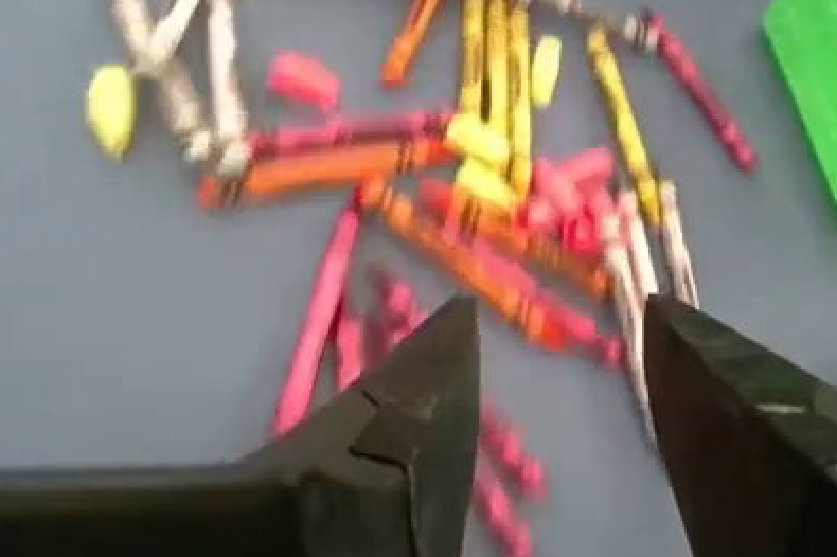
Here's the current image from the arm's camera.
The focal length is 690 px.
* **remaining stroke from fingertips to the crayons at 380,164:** 14 centimeters
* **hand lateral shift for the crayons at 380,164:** left: 5 centimeters
